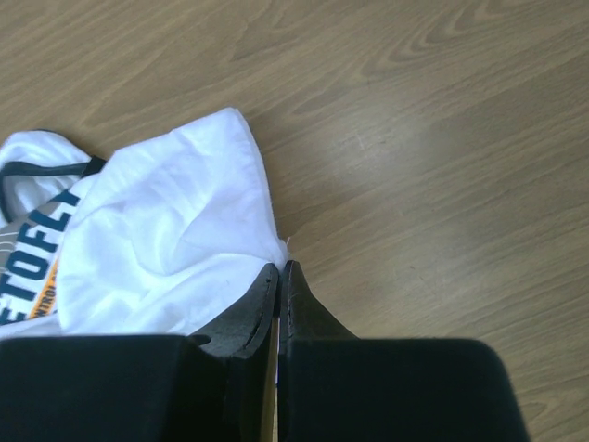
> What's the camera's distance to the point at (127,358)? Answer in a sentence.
It's 0.033 meters away.
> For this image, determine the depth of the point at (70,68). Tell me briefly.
Around 0.295 meters.
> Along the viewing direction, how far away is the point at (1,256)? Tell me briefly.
Close to 0.257 meters.
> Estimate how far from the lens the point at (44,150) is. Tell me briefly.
Looks like 0.273 meters.
